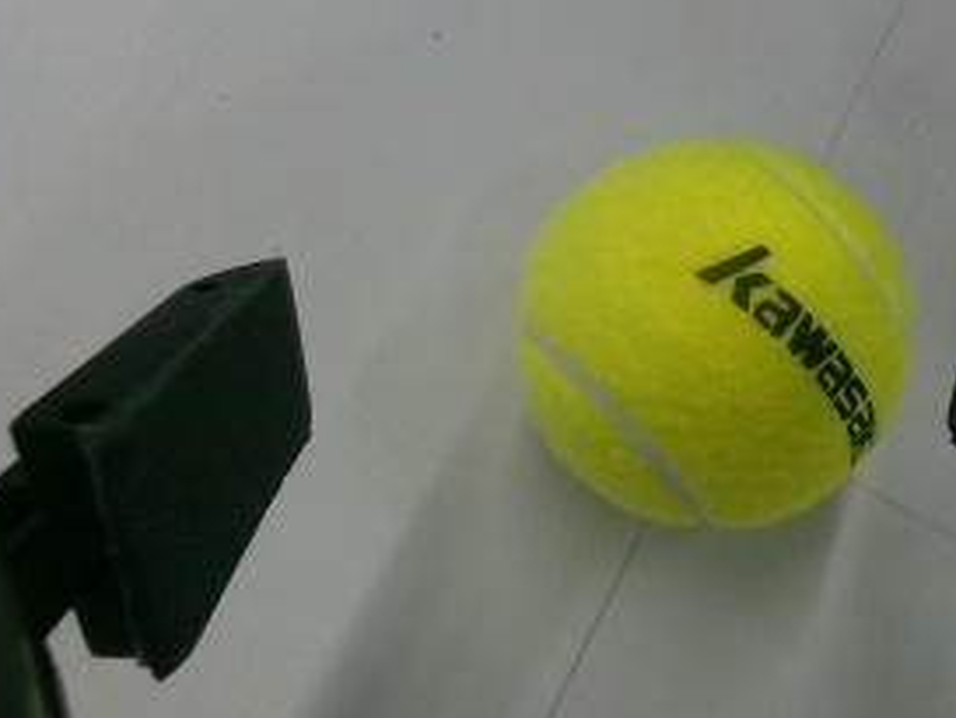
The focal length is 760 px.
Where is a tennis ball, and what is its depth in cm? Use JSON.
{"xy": [716, 330], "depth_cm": 10.4}
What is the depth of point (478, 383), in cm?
16.3
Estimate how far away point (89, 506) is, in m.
0.066
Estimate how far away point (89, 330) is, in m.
0.156
